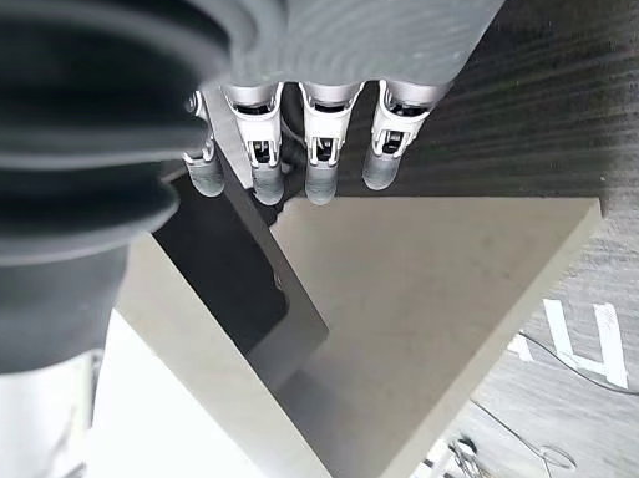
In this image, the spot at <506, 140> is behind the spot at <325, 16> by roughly 75.8 cm.
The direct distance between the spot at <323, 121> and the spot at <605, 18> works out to 67.0 cm.
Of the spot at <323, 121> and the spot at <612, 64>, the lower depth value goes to the spot at <323, 121>.
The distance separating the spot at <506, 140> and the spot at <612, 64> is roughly 22.5 cm.
